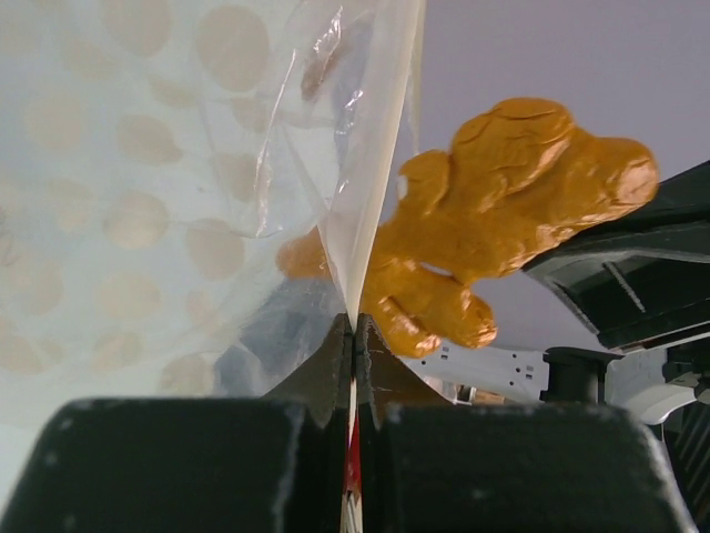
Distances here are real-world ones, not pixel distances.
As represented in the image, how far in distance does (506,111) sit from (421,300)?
79 millimetres

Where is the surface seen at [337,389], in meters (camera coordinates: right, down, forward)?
(-0.003, 0.025, 0.084)

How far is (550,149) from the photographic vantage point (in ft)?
0.47

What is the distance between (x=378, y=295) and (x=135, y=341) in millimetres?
223

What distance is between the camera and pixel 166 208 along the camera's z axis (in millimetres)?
324

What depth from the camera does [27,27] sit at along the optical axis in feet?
0.81

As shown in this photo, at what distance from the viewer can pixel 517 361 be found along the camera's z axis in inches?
20.53

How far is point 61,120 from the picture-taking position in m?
0.27

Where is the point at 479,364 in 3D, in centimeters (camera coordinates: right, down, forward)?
(14.9, 12.6, 51.9)

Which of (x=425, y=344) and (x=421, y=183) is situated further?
(x=425, y=344)

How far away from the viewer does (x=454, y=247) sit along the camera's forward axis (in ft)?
0.54

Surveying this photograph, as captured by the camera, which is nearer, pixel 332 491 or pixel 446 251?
pixel 332 491

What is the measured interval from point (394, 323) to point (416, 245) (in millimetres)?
36

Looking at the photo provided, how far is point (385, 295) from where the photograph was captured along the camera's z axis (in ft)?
0.60

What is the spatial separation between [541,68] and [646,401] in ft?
1.42

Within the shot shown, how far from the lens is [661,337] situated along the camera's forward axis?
201mm

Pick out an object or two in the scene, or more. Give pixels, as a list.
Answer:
- dotted zip-top bag [144,199]

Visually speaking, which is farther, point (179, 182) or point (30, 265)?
point (179, 182)
